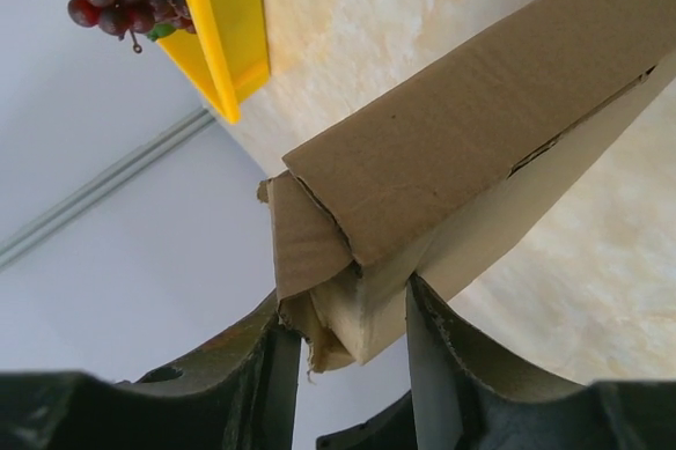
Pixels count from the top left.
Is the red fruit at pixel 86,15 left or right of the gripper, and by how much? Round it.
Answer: 20 cm to the left.
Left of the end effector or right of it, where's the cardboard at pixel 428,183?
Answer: Confirmed: right.
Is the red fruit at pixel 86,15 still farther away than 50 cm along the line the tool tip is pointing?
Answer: No.
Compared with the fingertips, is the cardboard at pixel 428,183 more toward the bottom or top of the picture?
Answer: The cardboard at pixel 428,183 is nearer the top of the picture than the fingertips.
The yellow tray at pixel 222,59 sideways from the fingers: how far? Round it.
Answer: 11 cm to the left, roughly.
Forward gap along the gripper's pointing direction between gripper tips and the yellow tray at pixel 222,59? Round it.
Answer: 25 cm in the pointing direction.
